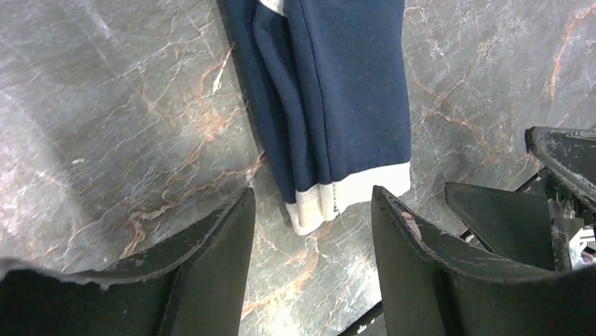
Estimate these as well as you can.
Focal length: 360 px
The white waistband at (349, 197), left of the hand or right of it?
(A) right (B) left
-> A
